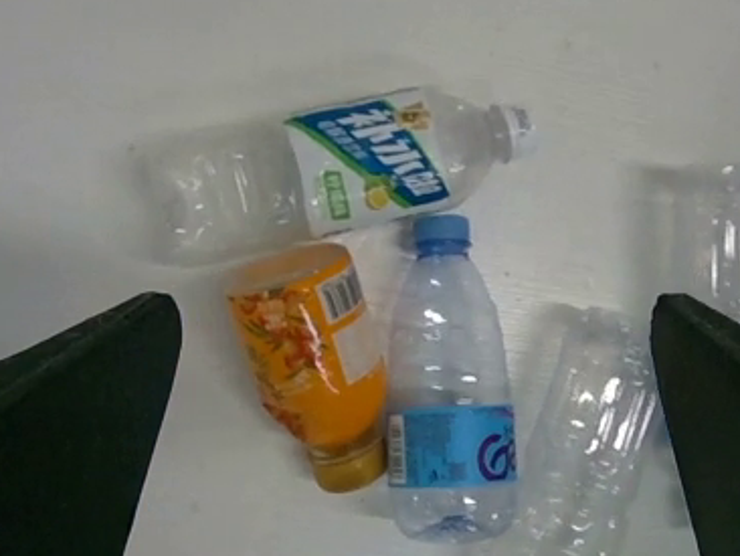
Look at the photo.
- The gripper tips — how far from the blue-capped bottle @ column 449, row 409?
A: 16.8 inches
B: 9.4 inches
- B
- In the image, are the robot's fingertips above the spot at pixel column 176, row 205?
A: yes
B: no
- B
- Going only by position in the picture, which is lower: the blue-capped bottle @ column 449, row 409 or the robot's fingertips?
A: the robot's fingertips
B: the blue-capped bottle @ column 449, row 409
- B
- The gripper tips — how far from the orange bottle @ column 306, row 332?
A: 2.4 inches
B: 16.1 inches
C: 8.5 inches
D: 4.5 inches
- C
